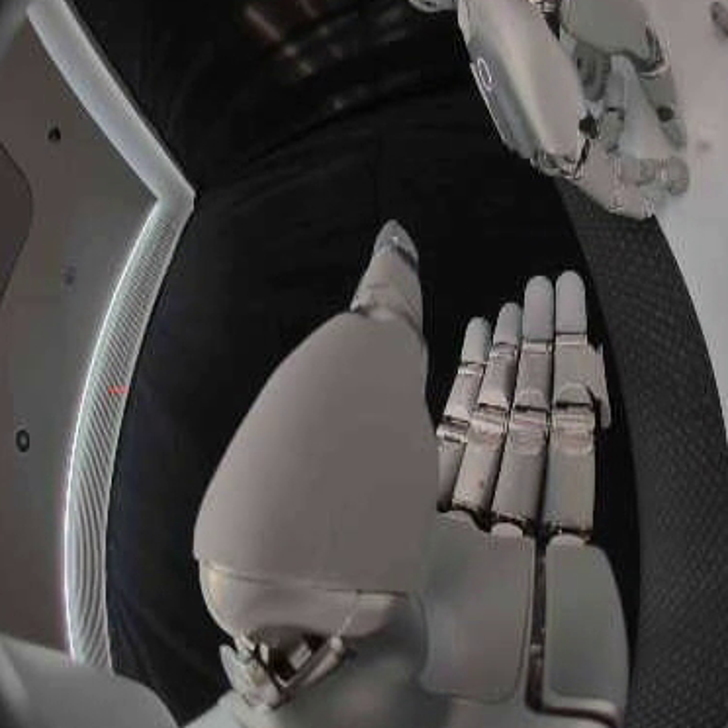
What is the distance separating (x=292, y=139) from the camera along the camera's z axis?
4.102 ft

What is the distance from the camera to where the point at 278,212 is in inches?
43.63

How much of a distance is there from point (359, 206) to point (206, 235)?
966mm

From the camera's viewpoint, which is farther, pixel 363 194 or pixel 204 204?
pixel 204 204

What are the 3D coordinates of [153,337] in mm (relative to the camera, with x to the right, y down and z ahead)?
(-1161, -106, 1227)

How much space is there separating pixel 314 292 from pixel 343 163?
535mm

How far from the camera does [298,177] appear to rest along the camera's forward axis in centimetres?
114.9

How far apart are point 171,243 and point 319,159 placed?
3.538ft

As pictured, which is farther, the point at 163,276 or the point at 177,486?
the point at 163,276

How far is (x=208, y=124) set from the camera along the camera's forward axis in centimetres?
111.1

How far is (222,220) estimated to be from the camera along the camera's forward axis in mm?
1297

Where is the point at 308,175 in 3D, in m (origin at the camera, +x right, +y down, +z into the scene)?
(-0.273, -0.697, 1.119)

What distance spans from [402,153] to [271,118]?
0.78 meters

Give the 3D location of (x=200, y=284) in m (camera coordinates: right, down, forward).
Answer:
(-0.804, -0.301, 1.165)

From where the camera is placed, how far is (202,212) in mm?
1448

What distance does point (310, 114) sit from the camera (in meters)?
1.12

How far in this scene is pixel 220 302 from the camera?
3.445ft

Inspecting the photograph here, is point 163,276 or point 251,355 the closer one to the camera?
point 251,355

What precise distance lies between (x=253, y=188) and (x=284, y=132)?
0.975 feet

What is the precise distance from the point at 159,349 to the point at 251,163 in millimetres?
991

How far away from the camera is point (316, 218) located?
3.249ft
